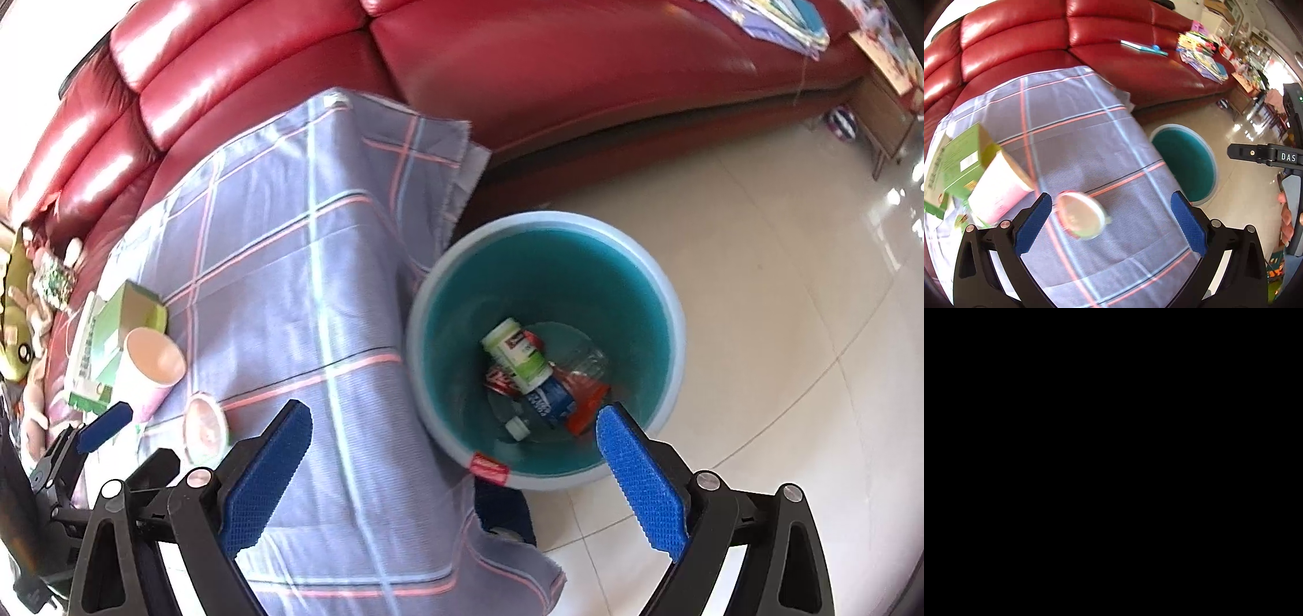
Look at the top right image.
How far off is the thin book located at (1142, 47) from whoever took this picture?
Approx. 71.6 centimeters
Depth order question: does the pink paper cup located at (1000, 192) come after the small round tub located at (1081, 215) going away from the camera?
Nope
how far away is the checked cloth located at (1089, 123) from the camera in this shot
Approx. 27.6 centimeters
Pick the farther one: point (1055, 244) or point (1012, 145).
Point (1012, 145)
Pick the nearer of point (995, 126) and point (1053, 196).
Point (1053, 196)
